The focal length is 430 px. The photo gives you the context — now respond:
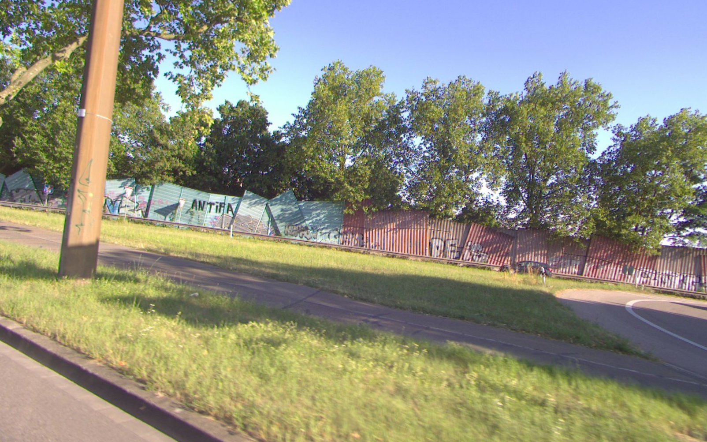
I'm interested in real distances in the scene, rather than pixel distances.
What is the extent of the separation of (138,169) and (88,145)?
46.9 m

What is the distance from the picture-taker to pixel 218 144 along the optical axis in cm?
5137

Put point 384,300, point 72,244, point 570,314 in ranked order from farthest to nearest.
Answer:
point 570,314 → point 384,300 → point 72,244

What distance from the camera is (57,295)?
6343 mm

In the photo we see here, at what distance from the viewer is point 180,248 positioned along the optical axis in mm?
18655

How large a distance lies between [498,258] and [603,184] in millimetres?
12915

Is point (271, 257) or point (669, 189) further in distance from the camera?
point (669, 189)

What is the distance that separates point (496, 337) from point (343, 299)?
4005 mm

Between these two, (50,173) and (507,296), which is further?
(50,173)

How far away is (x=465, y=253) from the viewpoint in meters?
42.5

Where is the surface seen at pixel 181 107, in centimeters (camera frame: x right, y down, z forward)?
(-505, -322, 1346)

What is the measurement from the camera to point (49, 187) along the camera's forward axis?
48.5 meters

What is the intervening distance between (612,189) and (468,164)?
15.7m

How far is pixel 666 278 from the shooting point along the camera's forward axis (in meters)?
39.8

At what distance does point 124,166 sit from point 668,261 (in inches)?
2389

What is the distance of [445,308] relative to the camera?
36.9 ft

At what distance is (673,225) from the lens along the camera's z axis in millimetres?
41800

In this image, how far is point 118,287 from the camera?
763cm

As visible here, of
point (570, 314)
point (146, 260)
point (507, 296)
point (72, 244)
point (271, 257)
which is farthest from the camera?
point (271, 257)

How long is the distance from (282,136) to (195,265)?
108 ft

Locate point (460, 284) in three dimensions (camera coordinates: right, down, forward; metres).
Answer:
(4.46, 2.56, 17.72)

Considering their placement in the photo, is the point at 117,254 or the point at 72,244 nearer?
the point at 72,244

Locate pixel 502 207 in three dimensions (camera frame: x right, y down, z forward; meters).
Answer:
(16.15, -1.34, 46.28)
